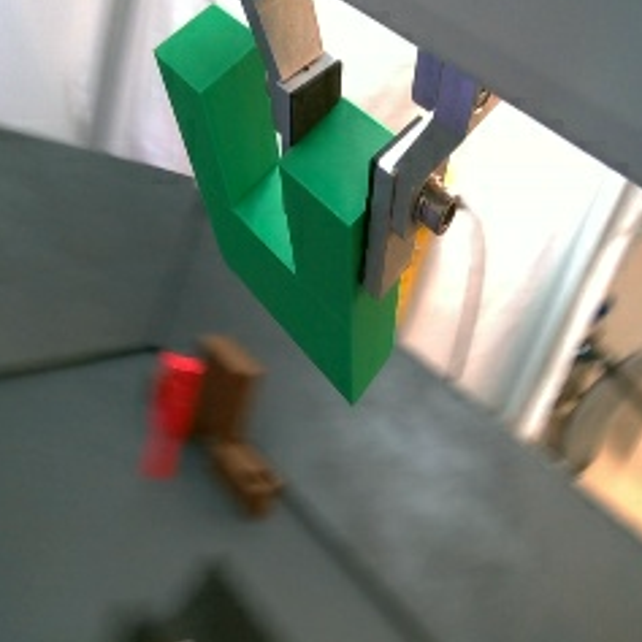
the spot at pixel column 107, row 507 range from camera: 0.375 metres
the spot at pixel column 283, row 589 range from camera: 0.395 metres
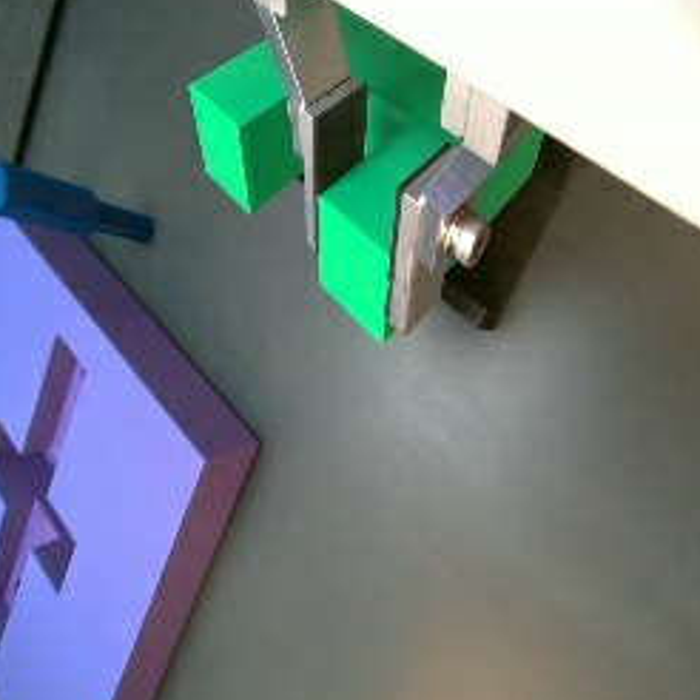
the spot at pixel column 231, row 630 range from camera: 0.293 metres
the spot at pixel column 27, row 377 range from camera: 0.295 metres
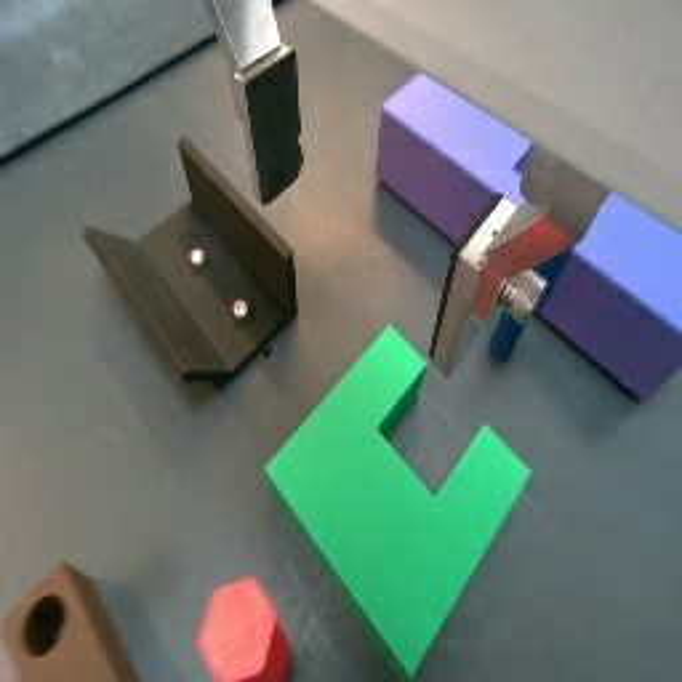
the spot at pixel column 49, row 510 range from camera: 0.235 metres
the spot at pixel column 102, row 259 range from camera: 0.266 metres
